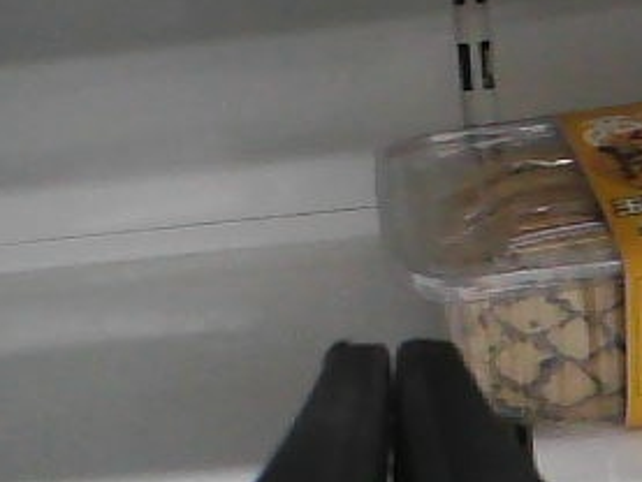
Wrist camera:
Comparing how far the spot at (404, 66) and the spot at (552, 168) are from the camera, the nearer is the spot at (552, 168).
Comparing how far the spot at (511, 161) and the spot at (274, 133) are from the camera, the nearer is the spot at (511, 161).
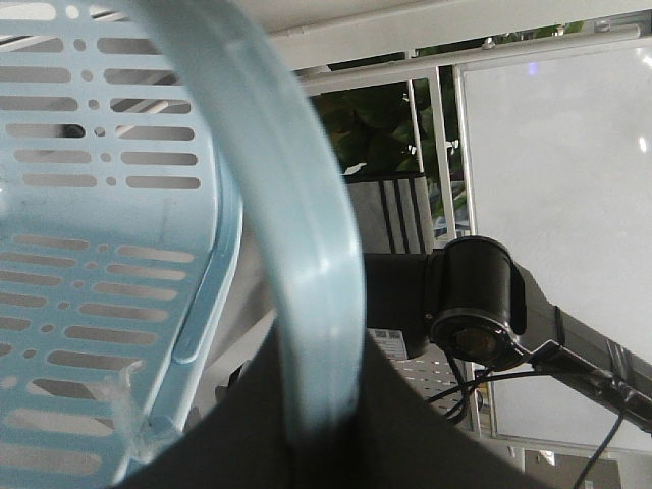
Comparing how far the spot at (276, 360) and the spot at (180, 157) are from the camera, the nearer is the spot at (276, 360).
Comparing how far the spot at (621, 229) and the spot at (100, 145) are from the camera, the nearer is the spot at (100, 145).
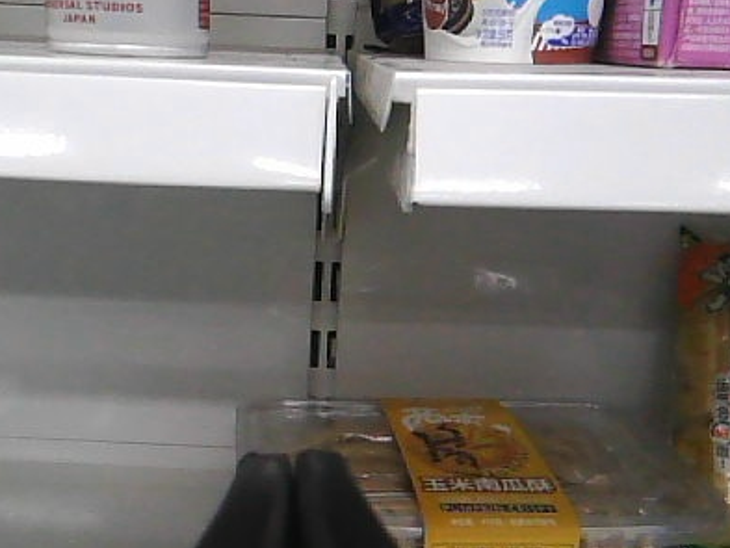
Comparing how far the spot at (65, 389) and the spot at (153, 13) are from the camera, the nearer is the spot at (153, 13).
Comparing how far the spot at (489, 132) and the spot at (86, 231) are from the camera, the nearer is the spot at (489, 132).
